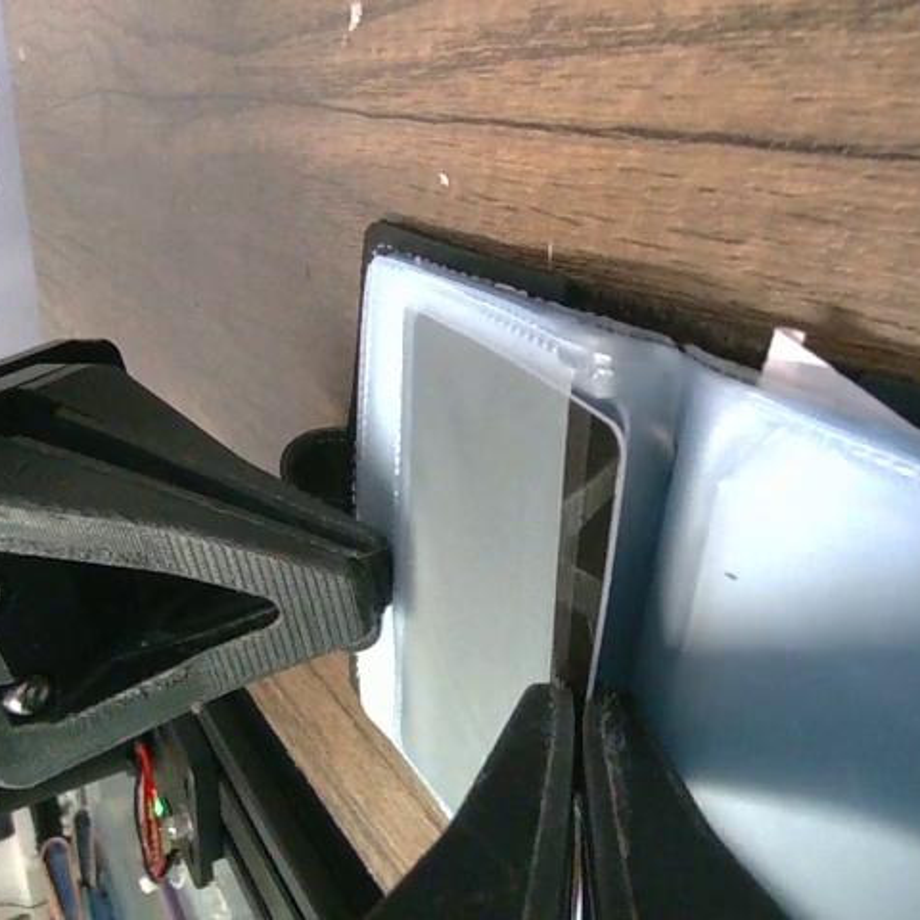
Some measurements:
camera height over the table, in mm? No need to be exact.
It's 70mm up.
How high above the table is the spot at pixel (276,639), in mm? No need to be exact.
It's 28mm up.
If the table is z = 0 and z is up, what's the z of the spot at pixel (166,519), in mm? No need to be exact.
Its height is 42mm.
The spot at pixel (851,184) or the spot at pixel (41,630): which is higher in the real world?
The spot at pixel (41,630) is higher.
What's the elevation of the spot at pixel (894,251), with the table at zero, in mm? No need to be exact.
It's 0mm up.
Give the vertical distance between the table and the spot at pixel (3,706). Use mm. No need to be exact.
Its height is 66mm.
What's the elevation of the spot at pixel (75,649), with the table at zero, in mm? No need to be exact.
Its height is 54mm.
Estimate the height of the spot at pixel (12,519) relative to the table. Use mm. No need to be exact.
Its height is 61mm.
